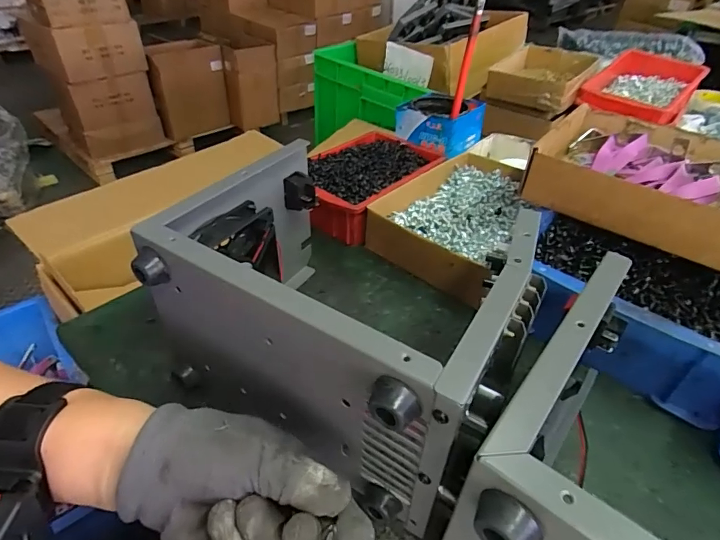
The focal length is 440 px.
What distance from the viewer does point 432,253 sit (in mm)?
451

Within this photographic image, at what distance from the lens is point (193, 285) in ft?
0.907

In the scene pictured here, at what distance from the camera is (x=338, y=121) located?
1.172 m

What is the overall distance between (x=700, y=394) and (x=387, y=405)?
293 millimetres

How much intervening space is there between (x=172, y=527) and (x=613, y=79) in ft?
3.116

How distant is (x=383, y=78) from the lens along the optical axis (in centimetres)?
98.8

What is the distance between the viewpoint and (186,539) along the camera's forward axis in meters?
0.236

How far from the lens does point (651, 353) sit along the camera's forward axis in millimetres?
348

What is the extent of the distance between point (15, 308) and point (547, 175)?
30.91 inches

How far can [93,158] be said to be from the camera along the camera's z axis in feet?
7.348

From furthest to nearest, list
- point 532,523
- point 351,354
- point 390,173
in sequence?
point 390,173 → point 351,354 → point 532,523

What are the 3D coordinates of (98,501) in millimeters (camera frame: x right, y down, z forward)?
(-145, 128, 244)

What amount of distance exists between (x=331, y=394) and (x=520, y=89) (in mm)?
671

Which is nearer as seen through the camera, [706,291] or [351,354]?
[351,354]

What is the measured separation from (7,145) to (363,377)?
96.11 inches

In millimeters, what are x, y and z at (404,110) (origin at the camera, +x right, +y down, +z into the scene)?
(63, -228, 629)

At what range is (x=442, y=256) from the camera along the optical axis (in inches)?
17.39

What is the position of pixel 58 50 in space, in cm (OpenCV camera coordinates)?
(-137.2, -100.0, 200.2)

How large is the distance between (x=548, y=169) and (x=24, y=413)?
45.4 centimetres

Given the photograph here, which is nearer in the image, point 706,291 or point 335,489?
point 335,489

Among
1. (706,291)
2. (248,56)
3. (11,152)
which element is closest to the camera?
(706,291)

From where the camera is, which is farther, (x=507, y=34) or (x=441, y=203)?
(x=507, y=34)

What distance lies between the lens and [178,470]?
231mm
